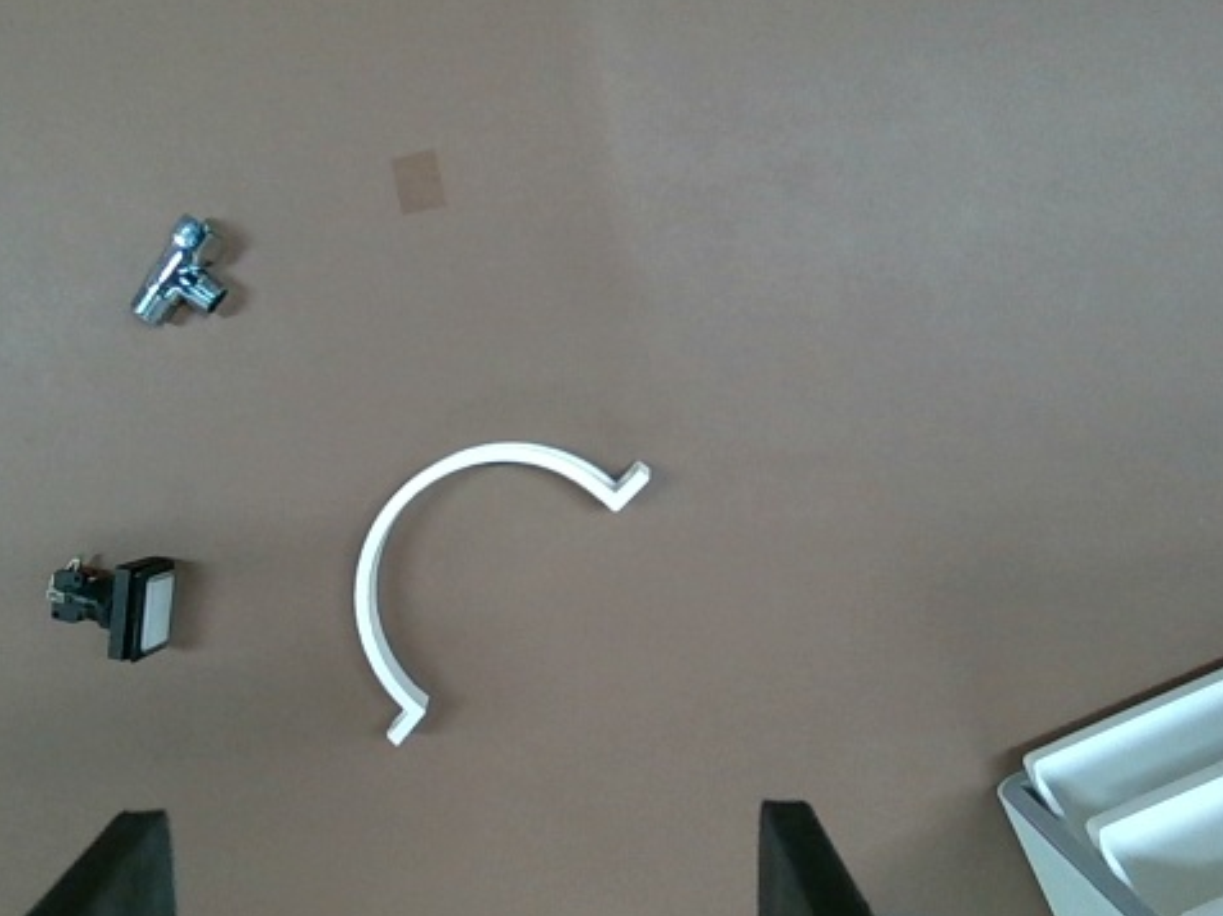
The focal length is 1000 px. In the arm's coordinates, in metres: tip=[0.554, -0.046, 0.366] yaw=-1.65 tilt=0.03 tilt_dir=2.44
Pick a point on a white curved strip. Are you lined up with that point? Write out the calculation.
White curved strip: pixel (614, 491)
Where the gripper would land: (529, 486)
Gap right in the image ≈ 0.044 m
Gap up in the image ≈ -0.001 m
Image right, in the arm's axes = (cos(yaw), sin(yaw)) = (cos(-1.65), sin(-1.65)) = (-0.079, -0.997)
Image up, in the arm's axes = (-sin(yaw), cos(yaw)) = (0.997, -0.079)
Move = gap right × image right + gap up × image up = 0.044 × (-0.079, -0.997) + (-0.001) × (0.997, -0.079) = (-0.004, -0.044) m
Goal = tip + move = (0.554, -0.046) + (-0.004, -0.044) = (0.550, -0.090) m
Distance to move = √((-0.004)² + (-0.044)²) = 0.044 m
Lined up (within 0.02 m)? 0.044 ≥ 0.02, so no
